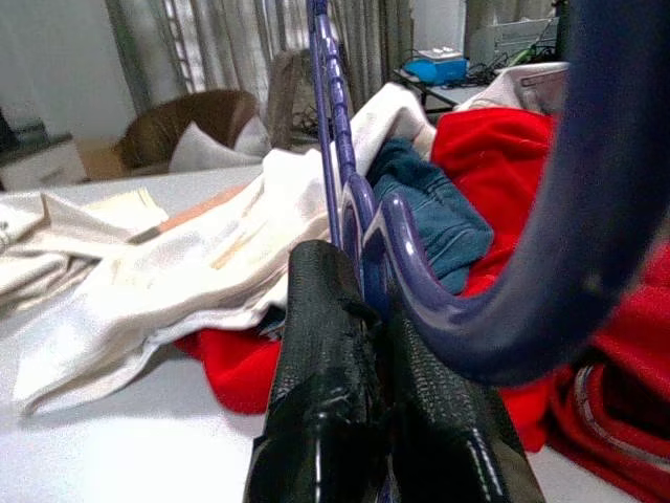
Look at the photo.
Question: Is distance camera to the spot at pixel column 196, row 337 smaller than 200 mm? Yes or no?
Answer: No

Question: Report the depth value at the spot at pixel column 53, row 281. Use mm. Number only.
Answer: 428

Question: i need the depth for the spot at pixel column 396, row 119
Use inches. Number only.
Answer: 12.9

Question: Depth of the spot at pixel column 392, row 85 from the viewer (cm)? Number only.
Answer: 35.1

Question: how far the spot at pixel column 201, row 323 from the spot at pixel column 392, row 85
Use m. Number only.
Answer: 0.240

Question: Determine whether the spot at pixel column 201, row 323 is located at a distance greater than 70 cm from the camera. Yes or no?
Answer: No

